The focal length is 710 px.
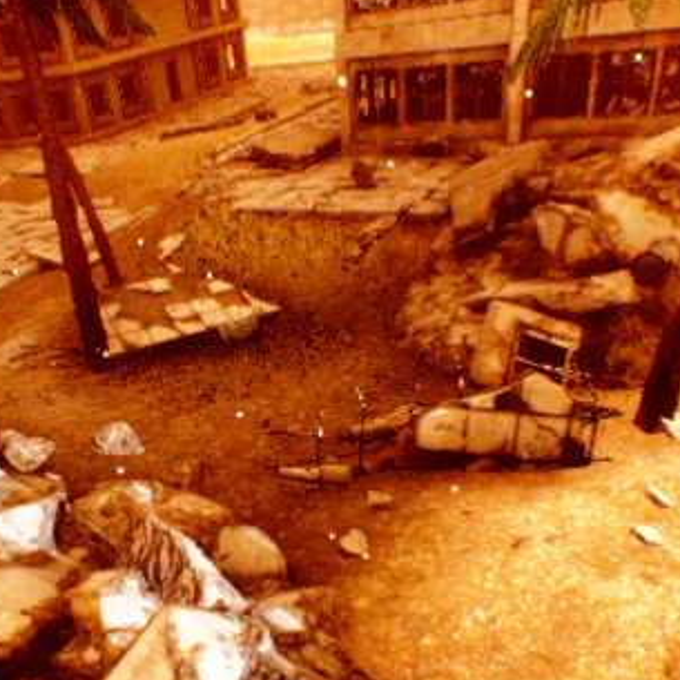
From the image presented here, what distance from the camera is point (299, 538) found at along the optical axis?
8401 millimetres

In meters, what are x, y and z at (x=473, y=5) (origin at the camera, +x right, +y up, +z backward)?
(3.20, 8.50, -20.52)

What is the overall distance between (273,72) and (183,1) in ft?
34.9

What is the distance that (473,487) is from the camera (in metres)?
8.63

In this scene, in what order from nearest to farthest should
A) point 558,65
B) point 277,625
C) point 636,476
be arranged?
point 277,625, point 636,476, point 558,65

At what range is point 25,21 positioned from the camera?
11.6 m

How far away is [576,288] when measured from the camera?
466 inches

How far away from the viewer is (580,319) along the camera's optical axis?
1192 cm

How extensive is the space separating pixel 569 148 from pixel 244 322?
1104 cm

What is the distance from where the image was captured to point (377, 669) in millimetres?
6492

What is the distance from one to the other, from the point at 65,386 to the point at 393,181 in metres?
11.3

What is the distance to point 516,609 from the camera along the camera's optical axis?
689cm

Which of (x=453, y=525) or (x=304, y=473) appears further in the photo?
(x=304, y=473)

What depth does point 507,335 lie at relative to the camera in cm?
1079

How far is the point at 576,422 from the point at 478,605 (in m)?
2.73

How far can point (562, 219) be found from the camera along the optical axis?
13.7 m

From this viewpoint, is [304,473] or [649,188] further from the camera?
[649,188]

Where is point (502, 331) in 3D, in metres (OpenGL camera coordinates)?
(2.22, 0.05, -10.84)

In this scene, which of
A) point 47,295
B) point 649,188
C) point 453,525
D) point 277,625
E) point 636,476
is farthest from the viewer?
point 47,295

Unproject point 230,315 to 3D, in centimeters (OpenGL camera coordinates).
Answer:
(-229, 44, -1448)

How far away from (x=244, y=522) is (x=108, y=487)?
6.02ft

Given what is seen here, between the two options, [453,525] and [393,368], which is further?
[393,368]

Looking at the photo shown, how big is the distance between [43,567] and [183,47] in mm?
38407
